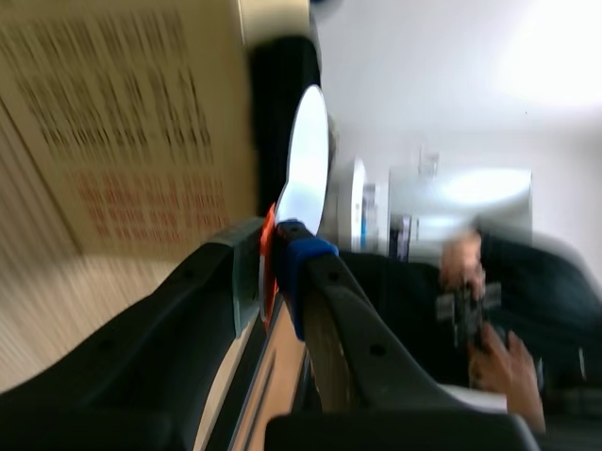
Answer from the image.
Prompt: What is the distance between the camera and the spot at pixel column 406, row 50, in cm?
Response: I'd estimate 157.5 cm.

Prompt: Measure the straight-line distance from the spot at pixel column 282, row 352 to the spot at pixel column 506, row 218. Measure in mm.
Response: 2455 mm

